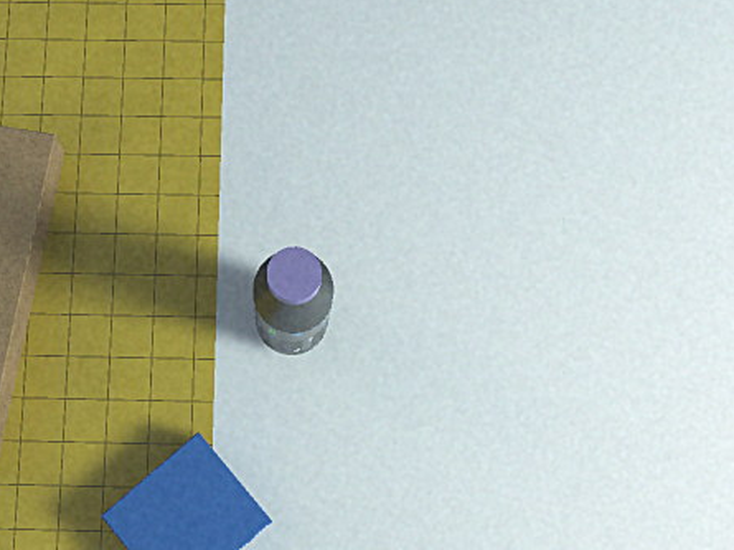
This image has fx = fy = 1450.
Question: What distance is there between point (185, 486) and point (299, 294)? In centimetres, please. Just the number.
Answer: 16.9

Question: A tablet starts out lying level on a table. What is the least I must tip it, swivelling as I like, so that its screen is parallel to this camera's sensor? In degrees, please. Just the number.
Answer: 12

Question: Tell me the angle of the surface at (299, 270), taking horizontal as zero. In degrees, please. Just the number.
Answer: 0

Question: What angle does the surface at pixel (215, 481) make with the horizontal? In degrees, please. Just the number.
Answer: 0

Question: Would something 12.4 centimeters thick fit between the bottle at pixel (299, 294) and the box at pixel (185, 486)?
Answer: no

